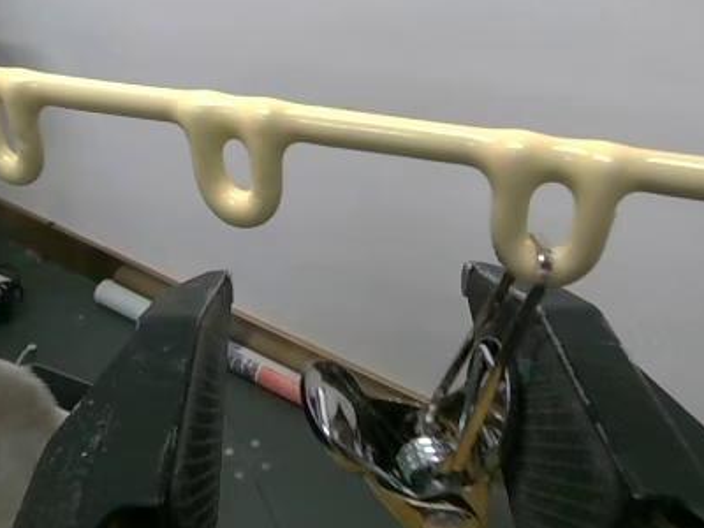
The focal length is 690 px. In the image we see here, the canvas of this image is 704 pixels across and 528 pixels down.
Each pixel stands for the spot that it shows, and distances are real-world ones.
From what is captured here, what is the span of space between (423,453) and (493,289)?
26 mm

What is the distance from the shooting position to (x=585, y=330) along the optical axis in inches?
3.17

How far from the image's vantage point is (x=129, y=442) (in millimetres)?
66

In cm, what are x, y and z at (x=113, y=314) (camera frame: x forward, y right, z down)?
(120.2, -42.5, 8.9)

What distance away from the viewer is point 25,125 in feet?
0.333

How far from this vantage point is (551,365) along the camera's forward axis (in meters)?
0.079

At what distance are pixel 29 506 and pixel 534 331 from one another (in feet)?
0.187

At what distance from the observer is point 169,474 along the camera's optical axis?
0.063 metres

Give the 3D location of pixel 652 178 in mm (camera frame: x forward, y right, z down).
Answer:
(88, 37, -11)

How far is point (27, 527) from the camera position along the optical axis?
0.060 meters

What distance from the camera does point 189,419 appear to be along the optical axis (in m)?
0.070

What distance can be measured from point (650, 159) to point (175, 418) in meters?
0.065

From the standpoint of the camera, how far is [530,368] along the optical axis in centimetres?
8.4

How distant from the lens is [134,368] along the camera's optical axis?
7.5 cm

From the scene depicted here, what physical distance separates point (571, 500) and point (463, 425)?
2.7 cm

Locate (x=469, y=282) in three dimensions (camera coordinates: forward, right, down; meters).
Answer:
(0.096, 0.016, 0.002)
